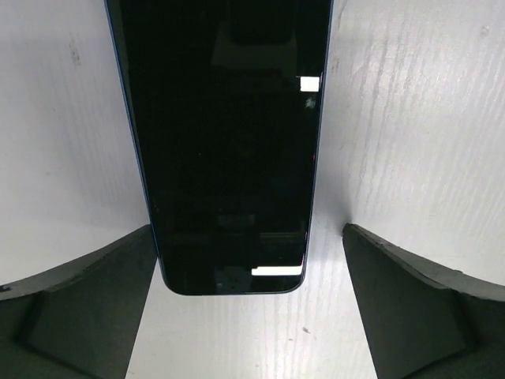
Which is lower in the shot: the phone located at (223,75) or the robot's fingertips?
In the shot, the robot's fingertips appear lower than the phone located at (223,75).
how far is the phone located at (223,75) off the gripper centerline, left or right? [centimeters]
Seen from the wrist camera, the phone is offset from the fingertips by 0.9 cm left.
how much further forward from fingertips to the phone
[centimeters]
Only counting the approach direction, the phone is forward of the fingertip plane by 1.7 cm.
